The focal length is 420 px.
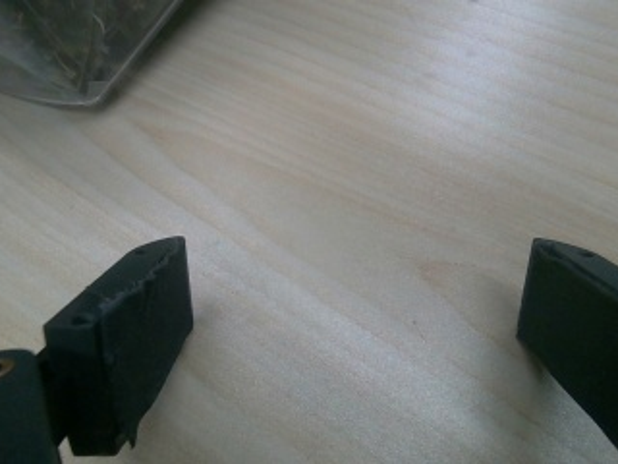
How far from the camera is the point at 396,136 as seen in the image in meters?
0.131

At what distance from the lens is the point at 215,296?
0.352 ft

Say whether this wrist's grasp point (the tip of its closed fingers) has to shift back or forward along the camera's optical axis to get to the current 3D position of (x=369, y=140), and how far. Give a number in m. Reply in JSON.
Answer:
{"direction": "forward", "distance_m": 0.018}

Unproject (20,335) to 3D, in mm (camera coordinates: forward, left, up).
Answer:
(104, 71, -25)

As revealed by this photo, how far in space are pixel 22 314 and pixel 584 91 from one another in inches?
7.13

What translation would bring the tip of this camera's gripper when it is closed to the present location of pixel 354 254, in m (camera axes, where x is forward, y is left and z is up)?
(0.000, -0.001, 0.001)

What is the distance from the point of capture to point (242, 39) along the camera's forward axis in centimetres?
15.3

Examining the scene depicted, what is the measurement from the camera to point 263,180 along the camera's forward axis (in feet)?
0.406

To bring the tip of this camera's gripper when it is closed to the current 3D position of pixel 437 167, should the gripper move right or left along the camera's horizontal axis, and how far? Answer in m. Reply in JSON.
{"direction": "right", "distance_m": 0.028}

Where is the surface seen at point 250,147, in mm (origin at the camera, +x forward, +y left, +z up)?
(130, 18, 26)

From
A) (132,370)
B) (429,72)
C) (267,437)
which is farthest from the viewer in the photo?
(429,72)

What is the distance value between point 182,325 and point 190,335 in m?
0.011

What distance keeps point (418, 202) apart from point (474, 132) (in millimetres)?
33

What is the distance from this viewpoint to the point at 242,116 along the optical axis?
0.444ft

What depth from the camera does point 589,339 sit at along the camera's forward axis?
0.069 meters

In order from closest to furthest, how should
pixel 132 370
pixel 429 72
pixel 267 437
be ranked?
pixel 132 370 → pixel 267 437 → pixel 429 72

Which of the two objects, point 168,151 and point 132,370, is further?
point 168,151

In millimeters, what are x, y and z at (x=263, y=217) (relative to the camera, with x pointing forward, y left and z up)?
(118, 13, 4)

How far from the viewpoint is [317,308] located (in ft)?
0.346

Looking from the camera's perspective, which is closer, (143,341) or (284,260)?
(143,341)

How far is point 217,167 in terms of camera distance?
126mm

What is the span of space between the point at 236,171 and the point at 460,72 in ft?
0.276

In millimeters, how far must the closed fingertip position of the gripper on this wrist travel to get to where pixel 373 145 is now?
38

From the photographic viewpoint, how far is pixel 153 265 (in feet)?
0.247

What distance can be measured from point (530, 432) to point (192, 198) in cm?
10.3

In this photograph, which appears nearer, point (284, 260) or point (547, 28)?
point (284, 260)

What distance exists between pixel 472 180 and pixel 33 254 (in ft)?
0.408
